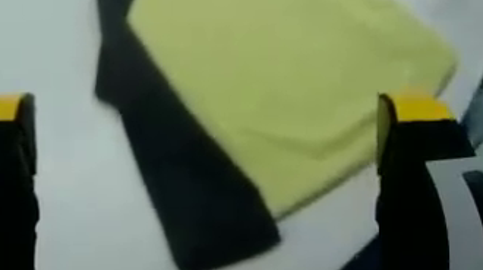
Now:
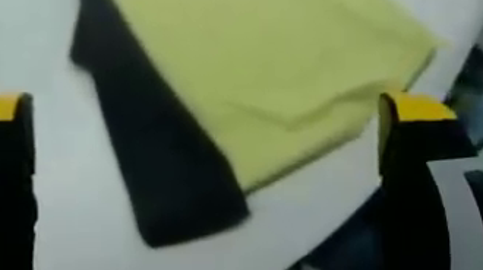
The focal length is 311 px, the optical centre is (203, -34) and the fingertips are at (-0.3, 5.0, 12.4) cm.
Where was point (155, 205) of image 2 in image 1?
[188, 234]
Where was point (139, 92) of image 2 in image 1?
[163, 122]
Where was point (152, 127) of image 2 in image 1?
[179, 157]
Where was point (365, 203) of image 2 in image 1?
[376, 215]
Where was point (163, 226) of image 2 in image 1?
[197, 254]
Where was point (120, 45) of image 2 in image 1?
[142, 75]
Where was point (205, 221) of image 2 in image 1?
[238, 247]
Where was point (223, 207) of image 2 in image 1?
[254, 234]
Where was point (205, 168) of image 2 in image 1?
[234, 196]
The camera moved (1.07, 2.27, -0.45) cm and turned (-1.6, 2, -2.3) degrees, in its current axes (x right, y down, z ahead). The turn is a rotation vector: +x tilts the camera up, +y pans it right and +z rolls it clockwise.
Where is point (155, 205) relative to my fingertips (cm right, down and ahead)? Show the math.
In image 1: (188, 234)
Lens distortion: too large to triangulate
Estimated depth ~ 18.9 cm
Right of the camera ~ -3.8 cm
Down from the camera ~ 18.9 cm
From the fingertips = (right, down, depth) - fingertips = (-3.8, 18.9, 18.9) - (-0.3, 5.0, 12.4) = (-3.5, 13.9, 6.5) cm
If I closed now, would that point be between the fingertips? no
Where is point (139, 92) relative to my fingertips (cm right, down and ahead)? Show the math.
In image 1: (163, 122)
Lens distortion: too large to triangulate
Estimated depth ~ 26.5 cm
Right of the camera ~ -5.9 cm
Down from the camera ~ 11.7 cm
From the fingertips = (right, down, depth) - fingertips = (-5.9, 11.7, 26.5) - (-0.3, 5.0, 12.4) = (-5.6, 6.7, 14.1) cm
If I closed now, would that point be between the fingertips? no
